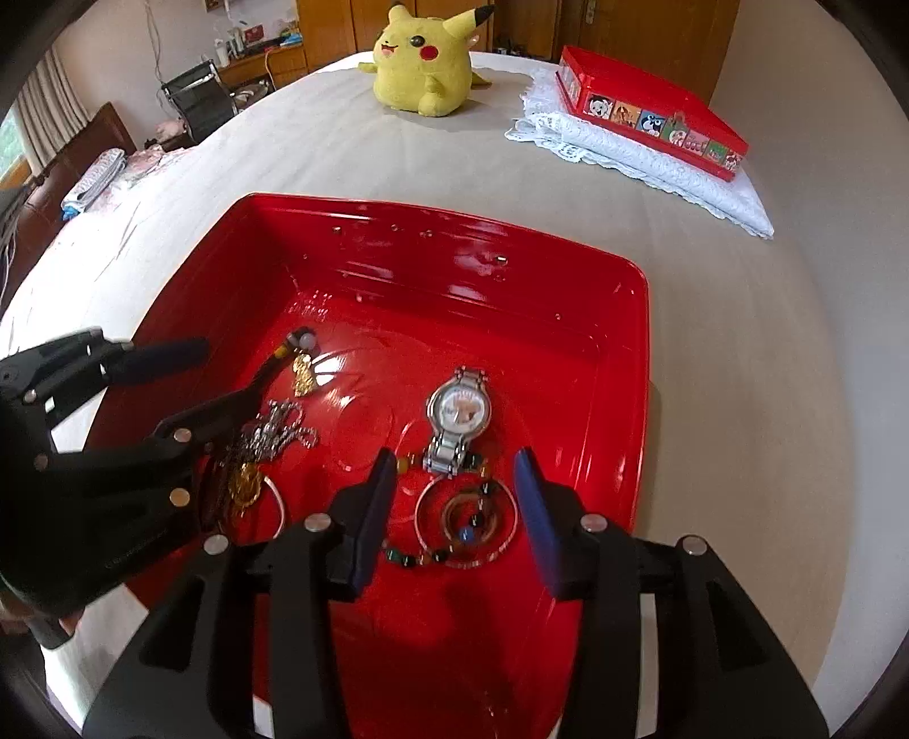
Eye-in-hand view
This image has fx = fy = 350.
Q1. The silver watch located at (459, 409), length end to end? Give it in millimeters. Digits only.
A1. 53

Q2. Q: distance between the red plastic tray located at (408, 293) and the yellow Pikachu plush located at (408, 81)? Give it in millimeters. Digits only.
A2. 294

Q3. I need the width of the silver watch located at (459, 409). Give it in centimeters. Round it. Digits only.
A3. 3

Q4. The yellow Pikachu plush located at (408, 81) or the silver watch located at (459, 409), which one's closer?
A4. silver watch

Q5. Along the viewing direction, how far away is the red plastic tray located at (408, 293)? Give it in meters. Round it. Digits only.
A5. 0.21

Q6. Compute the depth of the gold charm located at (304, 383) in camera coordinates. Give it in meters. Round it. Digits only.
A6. 0.19

